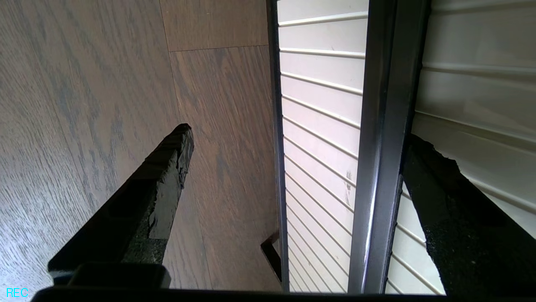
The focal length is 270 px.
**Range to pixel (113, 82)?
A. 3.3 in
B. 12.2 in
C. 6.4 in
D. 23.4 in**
B

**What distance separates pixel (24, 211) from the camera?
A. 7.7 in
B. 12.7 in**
B

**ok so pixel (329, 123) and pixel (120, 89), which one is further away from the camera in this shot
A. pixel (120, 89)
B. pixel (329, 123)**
A

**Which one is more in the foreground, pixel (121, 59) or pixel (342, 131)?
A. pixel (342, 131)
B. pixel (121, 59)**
A

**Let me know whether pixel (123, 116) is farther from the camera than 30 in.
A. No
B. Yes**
A

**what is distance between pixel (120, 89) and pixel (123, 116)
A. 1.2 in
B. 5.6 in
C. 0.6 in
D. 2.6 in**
A

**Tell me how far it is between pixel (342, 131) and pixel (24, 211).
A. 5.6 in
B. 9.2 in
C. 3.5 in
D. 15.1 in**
D

